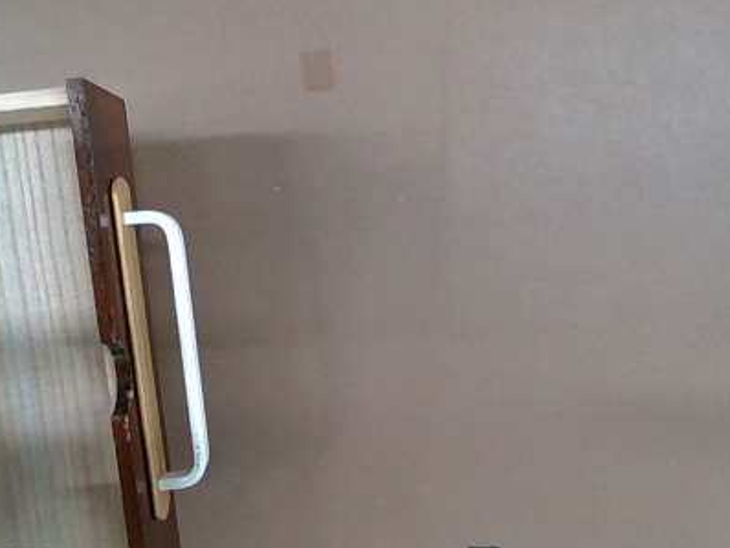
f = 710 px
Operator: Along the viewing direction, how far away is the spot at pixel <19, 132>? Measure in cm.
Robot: From the look of it, the spot at pixel <19, 132> is 41.2 cm from the camera.
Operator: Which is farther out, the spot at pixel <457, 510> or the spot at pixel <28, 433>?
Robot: Comparing the spot at pixel <28, 433> and the spot at pixel <457, 510>, the more distant object is the spot at pixel <457, 510>.
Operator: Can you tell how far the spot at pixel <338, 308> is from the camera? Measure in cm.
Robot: The spot at pixel <338, 308> lies at roughly 56.1 cm from the camera.
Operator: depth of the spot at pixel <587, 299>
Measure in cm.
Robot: The camera is separated from the spot at pixel <587, 299> by 56.4 cm.
